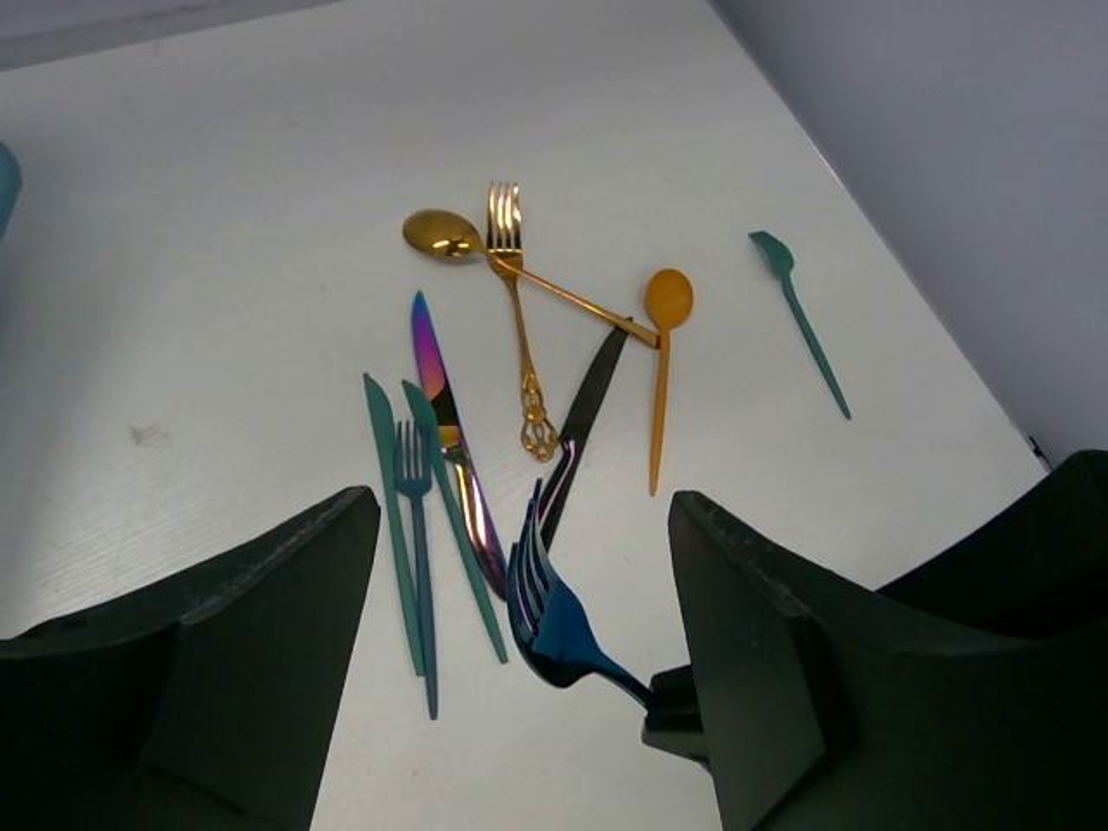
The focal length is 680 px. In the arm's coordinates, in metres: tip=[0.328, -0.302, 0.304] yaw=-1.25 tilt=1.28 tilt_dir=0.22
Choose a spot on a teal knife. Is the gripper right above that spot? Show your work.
Teal knife: at (418, 399)
Going straight down, the gripper lands at: (378, 622)
Offset right in the picture ≈ 0.011 m
Offset up in the picture ≈ 0.140 m
Picture right, in the arm's axes = (cos(yaw), sin(yaw)) = (cos(-1.25), sin(-1.25)) = (0.315, -0.949)
Picture up, in the arm's axes = (-sin(yaw), cos(yaw)) = (0.949, 0.315)
Move = offset right × picture right + offset up × picture up = 0.011 × (0.315, -0.949) + 0.140 × (0.949, 0.315) = (0.136, 0.034) m
Goal = tip + move = (0.328, -0.302) + (0.136, 0.034) = (0.464, -0.268) m
Length of the move = √(0.136² + 0.034²) = 0.140 m
Lined up (within 0.02 m)? 0.140 ≥ 0.02, so no
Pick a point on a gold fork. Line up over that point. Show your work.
Gold fork: at (506, 234)
Going straight down, the gripper lands at: (378, 622)
Offset right in the picture ≈ 0.062 m
Offset up in the picture ≈ 0.272 m
Picture right, in the arm's axes = (cos(yaw), sin(yaw)) = (cos(-1.25), sin(-1.25)) = (0.315, -0.949)
Picture up, in the arm's axes = (-sin(yaw), cos(yaw)) = (0.949, 0.315)
Move = offset right × picture right + offset up × picture up = 0.062 × (0.315, -0.949) + 0.272 × (0.949, 0.315) = (0.278, 0.027) m
Goal = tip + move = (0.328, -0.302) + (0.278, 0.027) = (0.606, -0.275) m
Length of the move = √(0.278² + 0.027²) = 0.279 m
Lined up already (within 0.02 m)? 0.279 ≥ 0.02, so no
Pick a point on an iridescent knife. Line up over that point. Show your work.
Iridescent knife: at (428, 359)
Going straight down, the gripper lands at: (378, 622)
Offset right in the picture ≈ 0.015 m
Offset up in the picture ≈ 0.168 m
Picture right, in the arm's axes = (cos(yaw), sin(yaw)) = (cos(-1.25), sin(-1.25)) = (0.315, -0.949)
Picture up, in the arm's axes = (-sin(yaw), cos(yaw)) = (0.949, 0.315)
Move = offset right × picture right + offset up × picture up = 0.015 × (0.315, -0.949) + 0.168 × (0.949, 0.315) = (0.164, 0.039) m
Goal = tip + move = (0.328, -0.302) + (0.164, 0.039) = (0.492, -0.263) m
Length of the move = √(0.164² + 0.039²) = 0.169 m
Lined up already (within 0.02 m)? 0.169 ≥ 0.02, so no
